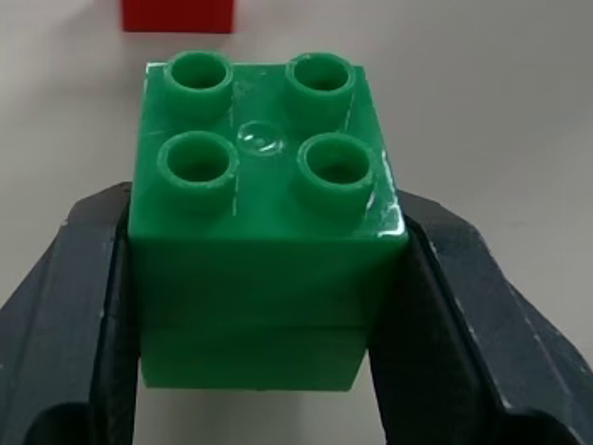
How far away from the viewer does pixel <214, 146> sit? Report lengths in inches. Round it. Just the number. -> 3
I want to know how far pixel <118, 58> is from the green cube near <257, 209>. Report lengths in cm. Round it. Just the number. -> 12
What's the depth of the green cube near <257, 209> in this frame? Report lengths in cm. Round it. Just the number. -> 8
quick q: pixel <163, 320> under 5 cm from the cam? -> no
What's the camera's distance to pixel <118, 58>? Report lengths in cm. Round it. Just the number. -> 18
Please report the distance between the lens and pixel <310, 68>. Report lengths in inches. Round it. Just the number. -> 4
